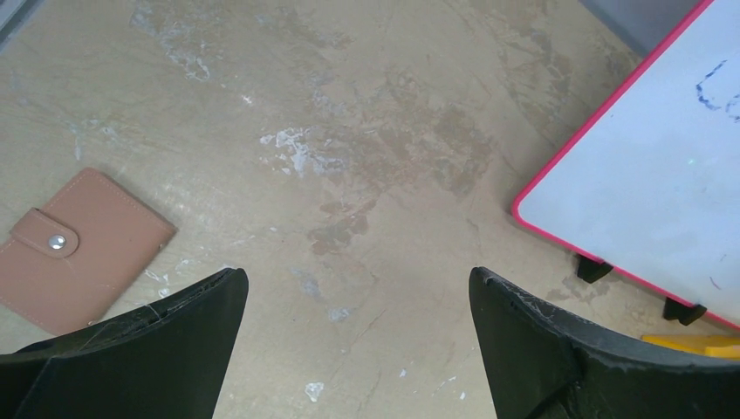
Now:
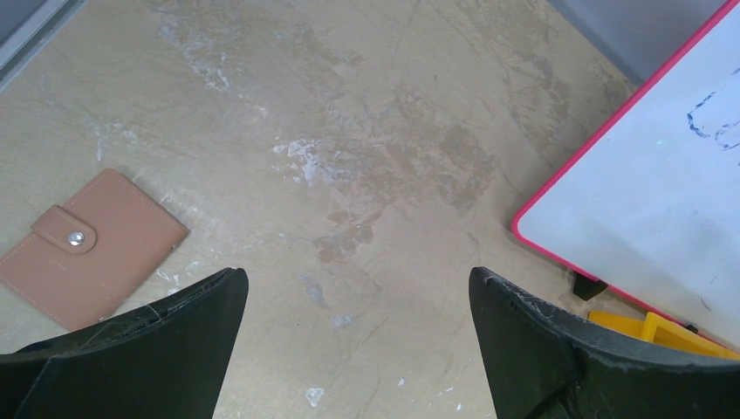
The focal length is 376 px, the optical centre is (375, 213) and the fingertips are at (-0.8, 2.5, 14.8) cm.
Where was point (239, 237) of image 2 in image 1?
[229, 233]
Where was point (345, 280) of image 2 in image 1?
[341, 272]
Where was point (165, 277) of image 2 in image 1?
[154, 277]
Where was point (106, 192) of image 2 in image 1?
[86, 193]
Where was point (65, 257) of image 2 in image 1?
[47, 262]
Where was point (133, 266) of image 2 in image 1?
[120, 268]
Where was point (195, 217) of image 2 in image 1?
[182, 215]
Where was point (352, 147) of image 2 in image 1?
[342, 134]
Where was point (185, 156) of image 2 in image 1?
[168, 151]
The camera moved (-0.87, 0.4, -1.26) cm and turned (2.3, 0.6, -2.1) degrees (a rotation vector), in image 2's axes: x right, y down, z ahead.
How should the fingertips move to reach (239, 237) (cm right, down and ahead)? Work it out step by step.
Match in image 1: (229, 233)
Lens distortion: small
With the camera's turn undone = (229, 233) rotated by (-2.3, -0.6, 2.1) degrees = (223, 243)
Shift in x = 223 - 239 = -16 px
Pixels from centre = 223 - 375 = -152 px
Depth = (focal length × move right - pixels from centre × move ahead) / shift = (376 × (-0.87) - (-152) × (-1.26)) / (-16) = (-327.12 - 191.52) / (-16) = -518.64 / (-16) = 32.4 cm
Right of the camera = (x - centre x) × depth / focal length = (239 - 375) × 32.4 / 376 = -11.7 cm
Down from the camera = (y - centre y) × depth / focal length = (237 - 213) × 32.4 / 376 = 2.1 cm
Offset = (right, down, depth) - fingertips = (-11.7, 2.1, 32.4) - (-0.8, 2.5, 14.8) = (-10.9, -0.4, 17.6) cm
Is that point where the fingertips would close? no
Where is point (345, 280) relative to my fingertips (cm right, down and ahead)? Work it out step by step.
Match in image 1: (341, 272)
Lens distortion: small
With the camera's turn undone = (341, 272) rotated by (-2.3, -0.6, 2.1) degrees = (334, 286)
Shift in x = 334 - 345 = -11 px
Pixels from centre = 334 - 375 = -41 px
Depth = (focal length × move right - pixels from centre × move ahead) / shift = (376 × (-0.87) - (-41) × (-1.26)) / (-11) = (-327.12 - 51.66) / (-11) = -378.78 / (-11) = 34.4 cm
Right of the camera = (x - centre x) × depth / focal length = (345 - 375) × 34.4 / 376 = -2.7 cm
Down from the camera = (y - centre y) × depth / focal length = (280 - 213) × 34.4 / 376 = 6.1 cm
Offset = (right, down, depth) - fingertips = (-2.7, 6.1, 34.4) - (-0.8, 2.5, 14.8) = (-1.9, 3.6, 19.6) cm
Is that point where the fingertips would close? no
